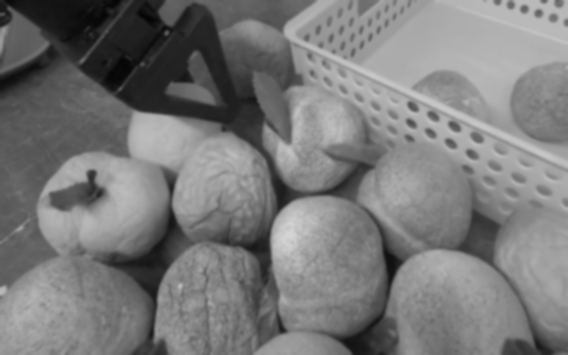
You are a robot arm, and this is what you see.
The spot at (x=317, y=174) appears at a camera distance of 26.2 centimetres.
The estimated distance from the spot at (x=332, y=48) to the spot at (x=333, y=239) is 19.2 centimetres.
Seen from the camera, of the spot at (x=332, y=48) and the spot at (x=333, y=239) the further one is the spot at (x=332, y=48).
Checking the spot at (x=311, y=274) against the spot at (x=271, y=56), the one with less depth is the spot at (x=311, y=274).
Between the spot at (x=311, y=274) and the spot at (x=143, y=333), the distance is 9.7 centimetres.
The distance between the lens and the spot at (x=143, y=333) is 22.8 centimetres.
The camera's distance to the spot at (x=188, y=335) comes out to 20.7 centimetres.
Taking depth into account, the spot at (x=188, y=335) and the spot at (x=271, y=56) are 21.3 centimetres apart.
